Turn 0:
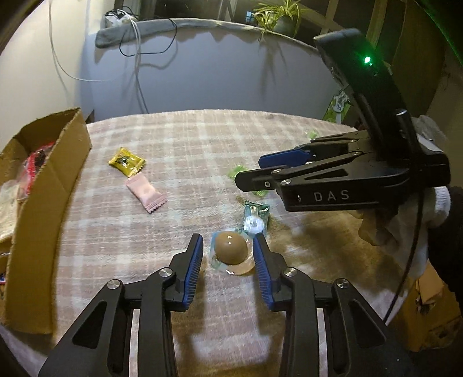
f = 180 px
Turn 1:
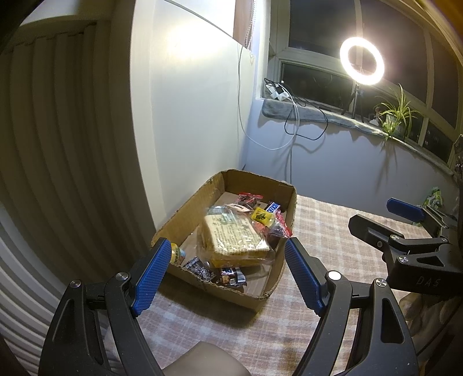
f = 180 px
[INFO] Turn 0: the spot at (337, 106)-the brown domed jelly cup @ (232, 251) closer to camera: brown domed jelly cup @ (232, 251)
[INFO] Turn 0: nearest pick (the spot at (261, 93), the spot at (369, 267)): spot at (369, 267)
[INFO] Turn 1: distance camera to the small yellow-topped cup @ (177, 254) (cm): 24.1
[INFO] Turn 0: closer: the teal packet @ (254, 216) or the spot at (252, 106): teal packet @ (254, 216)
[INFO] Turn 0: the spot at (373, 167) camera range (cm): 6.9
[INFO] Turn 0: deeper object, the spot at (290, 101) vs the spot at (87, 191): spot at (290, 101)
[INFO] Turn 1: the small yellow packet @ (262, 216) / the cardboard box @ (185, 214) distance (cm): 13.5
